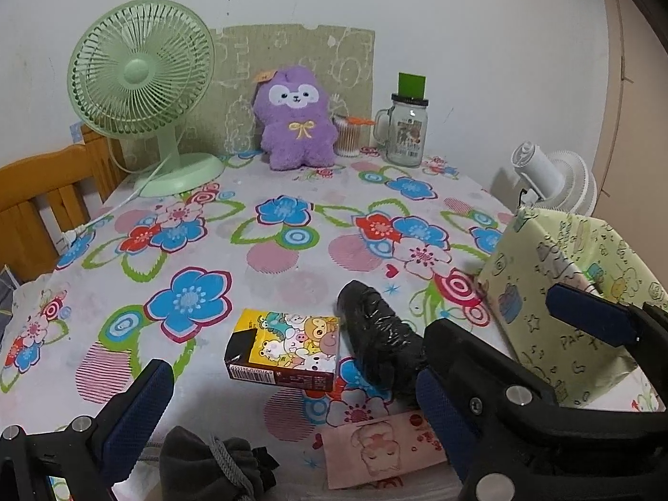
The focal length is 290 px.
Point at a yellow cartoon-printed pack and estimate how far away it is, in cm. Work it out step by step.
Position in the image: (278, 348)
Endpoints: (227, 345), (337, 354)
Span in pixels = sqrt((337 - 227)^2 + (354 - 345)^2) = 110 px
Real span ≈ 7.4 cm
Distance from the camera = focal length * real span / span in pixels = 290 * 7.4 / 110 = 19.5 cm
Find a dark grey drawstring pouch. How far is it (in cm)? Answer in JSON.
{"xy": [212, 484], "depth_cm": 11.0}
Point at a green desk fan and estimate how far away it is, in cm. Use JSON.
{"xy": [140, 69], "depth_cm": 26.7}
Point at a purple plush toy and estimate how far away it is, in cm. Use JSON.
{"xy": [291, 103], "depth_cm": 44.9}
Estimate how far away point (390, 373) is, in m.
0.17
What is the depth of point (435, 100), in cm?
55.4
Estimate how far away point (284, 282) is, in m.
0.27
